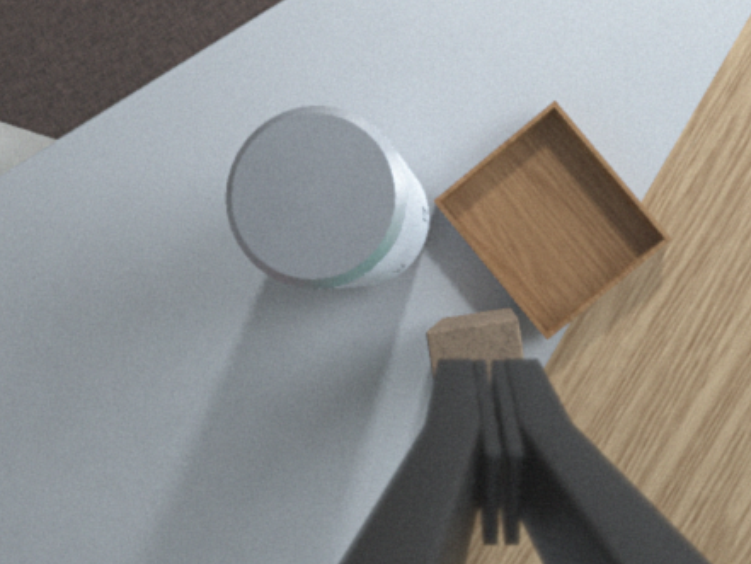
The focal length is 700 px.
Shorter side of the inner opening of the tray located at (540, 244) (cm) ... 7.8
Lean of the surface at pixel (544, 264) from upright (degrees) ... 90
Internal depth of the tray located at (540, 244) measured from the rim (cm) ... 1.3
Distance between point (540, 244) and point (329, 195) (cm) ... 14.1
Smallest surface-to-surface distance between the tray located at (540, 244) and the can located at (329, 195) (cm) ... 0.4
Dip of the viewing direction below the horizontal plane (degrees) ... 81
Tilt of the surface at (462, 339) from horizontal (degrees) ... 0
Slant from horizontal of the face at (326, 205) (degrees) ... 0
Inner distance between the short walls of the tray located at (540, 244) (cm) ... 8.9
